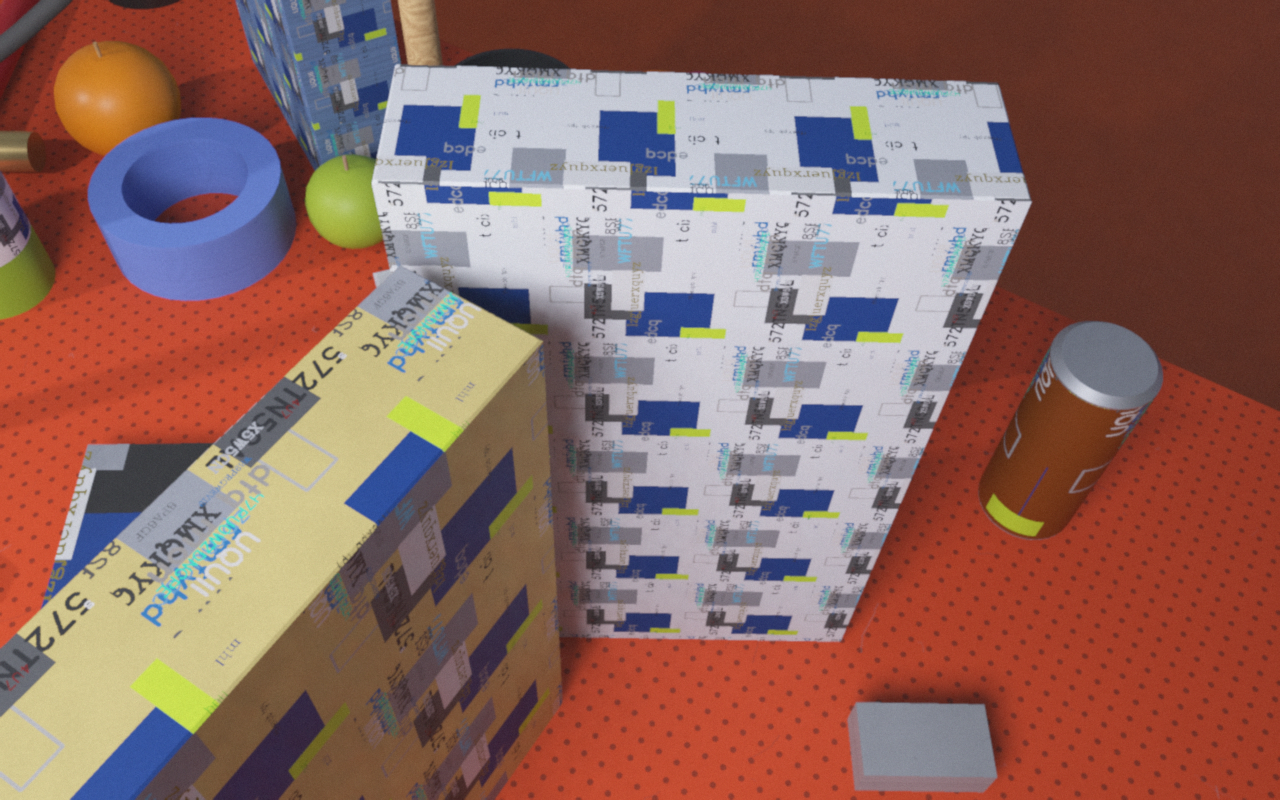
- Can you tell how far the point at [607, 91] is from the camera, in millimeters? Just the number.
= 358
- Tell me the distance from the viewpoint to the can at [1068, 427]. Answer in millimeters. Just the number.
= 549
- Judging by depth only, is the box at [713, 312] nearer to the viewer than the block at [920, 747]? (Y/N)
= Y
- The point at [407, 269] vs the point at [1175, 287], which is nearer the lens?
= point at [407, 269]
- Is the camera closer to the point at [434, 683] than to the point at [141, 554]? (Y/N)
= N
